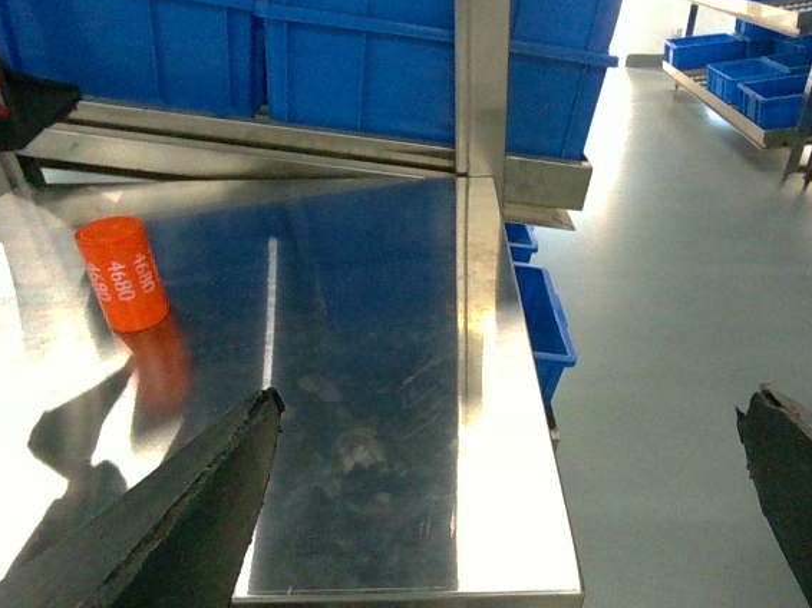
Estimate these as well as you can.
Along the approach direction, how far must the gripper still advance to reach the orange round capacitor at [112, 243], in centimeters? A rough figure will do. 31
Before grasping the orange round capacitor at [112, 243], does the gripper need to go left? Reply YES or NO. YES
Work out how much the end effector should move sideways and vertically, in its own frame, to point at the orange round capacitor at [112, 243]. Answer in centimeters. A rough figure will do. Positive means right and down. -27, 12
